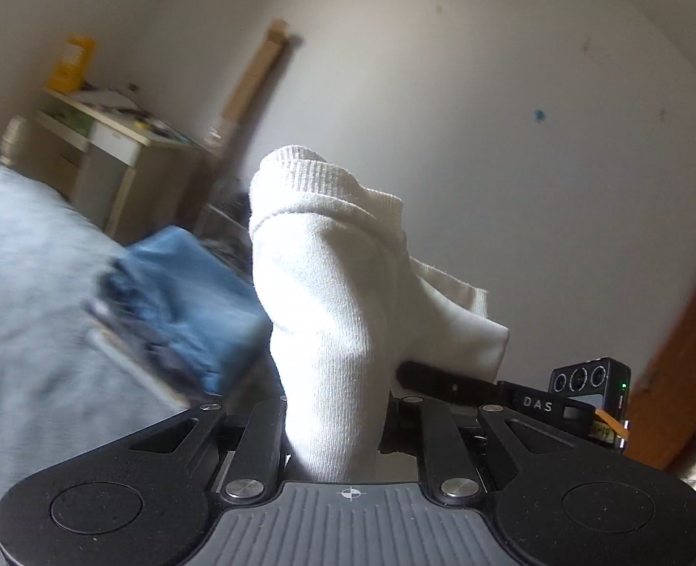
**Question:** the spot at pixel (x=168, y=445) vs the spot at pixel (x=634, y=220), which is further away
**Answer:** spot at pixel (x=634, y=220)

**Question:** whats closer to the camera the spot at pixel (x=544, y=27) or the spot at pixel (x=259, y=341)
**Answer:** spot at pixel (x=259, y=341)

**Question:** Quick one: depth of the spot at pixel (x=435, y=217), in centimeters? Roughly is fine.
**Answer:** 152

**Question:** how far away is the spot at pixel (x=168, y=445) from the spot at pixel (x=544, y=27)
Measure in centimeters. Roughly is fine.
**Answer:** 206

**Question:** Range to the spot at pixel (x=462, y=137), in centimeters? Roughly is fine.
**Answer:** 145

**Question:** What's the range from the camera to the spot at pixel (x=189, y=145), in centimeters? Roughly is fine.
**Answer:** 137

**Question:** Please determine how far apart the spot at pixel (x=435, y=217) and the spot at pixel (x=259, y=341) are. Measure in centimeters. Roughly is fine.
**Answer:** 120

